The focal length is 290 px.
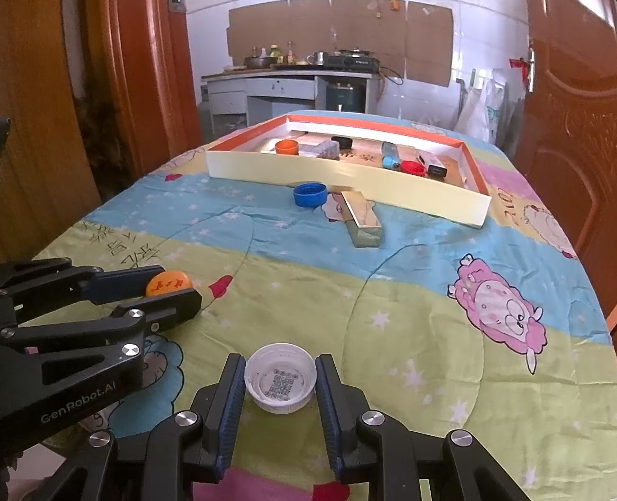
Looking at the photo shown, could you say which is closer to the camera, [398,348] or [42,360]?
[42,360]

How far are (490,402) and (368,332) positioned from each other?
77 mm

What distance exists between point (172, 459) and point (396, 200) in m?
0.26

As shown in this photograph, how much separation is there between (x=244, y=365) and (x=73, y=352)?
0.07 metres

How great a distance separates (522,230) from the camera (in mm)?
250

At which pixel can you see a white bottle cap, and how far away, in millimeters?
(281, 383), 110 millimeters

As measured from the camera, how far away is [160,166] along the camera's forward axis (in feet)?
1.26

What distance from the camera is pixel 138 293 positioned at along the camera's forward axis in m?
0.16

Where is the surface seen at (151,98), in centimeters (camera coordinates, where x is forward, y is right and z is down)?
(33.1, -21.3, -22.4)

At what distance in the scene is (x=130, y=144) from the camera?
329 millimetres

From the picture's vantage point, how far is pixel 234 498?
3.10 inches

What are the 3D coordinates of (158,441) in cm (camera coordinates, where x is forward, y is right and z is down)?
(5.4, -3.7, 4.6)

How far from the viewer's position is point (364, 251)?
0.678ft

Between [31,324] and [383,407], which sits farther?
[31,324]

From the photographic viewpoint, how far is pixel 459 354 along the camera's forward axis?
13.5 centimetres

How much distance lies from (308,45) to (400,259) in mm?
2363

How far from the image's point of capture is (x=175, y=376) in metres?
0.12

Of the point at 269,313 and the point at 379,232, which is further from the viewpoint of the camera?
the point at 379,232
